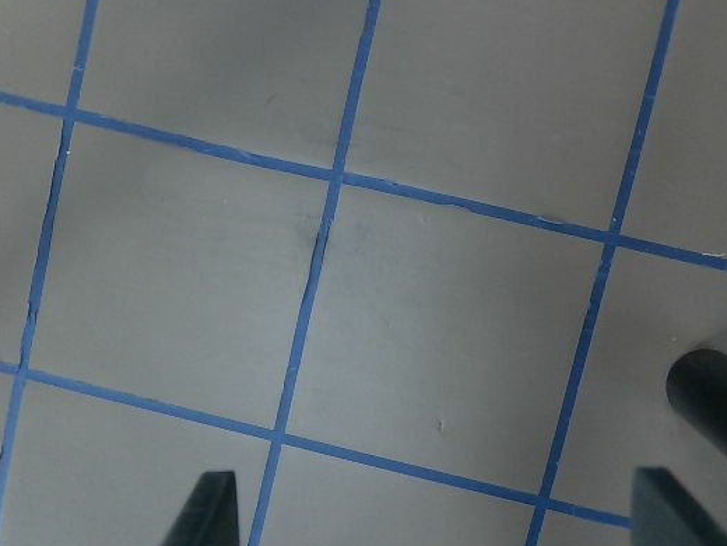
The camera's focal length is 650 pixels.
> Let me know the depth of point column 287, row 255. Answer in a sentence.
It's about 0.565 metres away.
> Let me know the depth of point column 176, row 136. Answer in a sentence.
It's about 0.562 metres away.
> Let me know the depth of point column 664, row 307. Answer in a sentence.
It's about 0.543 metres away.
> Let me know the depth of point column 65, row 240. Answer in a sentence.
It's about 0.580 metres away.
